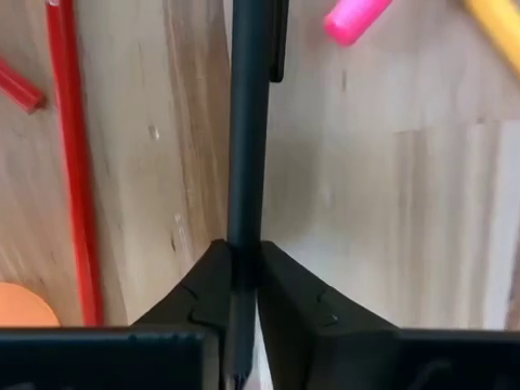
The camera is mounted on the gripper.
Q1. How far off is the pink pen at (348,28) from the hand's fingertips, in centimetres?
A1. 6.9

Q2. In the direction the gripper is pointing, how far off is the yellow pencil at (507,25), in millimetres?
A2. 7

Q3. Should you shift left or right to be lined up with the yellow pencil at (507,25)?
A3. right

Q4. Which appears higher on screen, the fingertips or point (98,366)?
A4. the fingertips

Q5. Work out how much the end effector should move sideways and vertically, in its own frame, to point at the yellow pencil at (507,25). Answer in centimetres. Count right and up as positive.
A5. [6.8, 6.7]

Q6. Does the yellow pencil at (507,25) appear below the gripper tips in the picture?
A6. no

